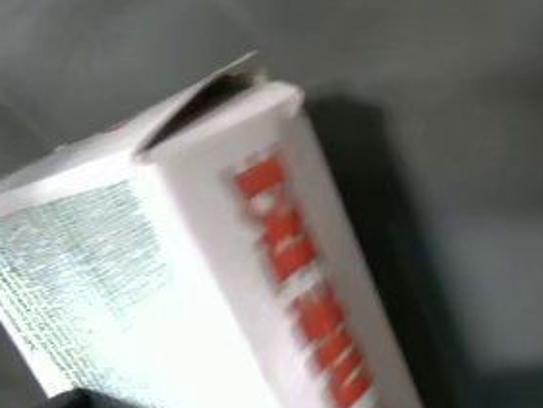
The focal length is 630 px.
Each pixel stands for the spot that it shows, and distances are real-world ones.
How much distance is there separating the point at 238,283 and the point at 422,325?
0.045 metres

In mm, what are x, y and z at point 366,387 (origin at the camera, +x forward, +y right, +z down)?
(86, 13, 25)

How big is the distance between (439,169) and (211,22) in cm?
4.2

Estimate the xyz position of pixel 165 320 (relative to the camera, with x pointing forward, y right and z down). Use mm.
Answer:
(82, -13, 14)

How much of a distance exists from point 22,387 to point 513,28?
0.352 feet

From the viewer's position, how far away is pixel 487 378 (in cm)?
10.8

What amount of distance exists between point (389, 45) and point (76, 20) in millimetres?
48

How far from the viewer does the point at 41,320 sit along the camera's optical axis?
0.317ft

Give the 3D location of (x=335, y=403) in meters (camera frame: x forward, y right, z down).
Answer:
(0.082, 0.009, 0.026)

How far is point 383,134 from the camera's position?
3.89 inches

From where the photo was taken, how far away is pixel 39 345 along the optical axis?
0.100 meters

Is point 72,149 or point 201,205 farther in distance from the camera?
point 72,149

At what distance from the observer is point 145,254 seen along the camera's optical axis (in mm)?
78

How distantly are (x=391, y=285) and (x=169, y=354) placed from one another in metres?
0.040

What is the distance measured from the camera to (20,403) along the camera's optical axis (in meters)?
0.126

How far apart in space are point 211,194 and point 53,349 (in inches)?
1.59

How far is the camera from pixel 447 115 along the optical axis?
3.77 inches

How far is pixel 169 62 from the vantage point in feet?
0.335

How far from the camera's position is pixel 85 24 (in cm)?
10.3

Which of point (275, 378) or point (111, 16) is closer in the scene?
point (275, 378)
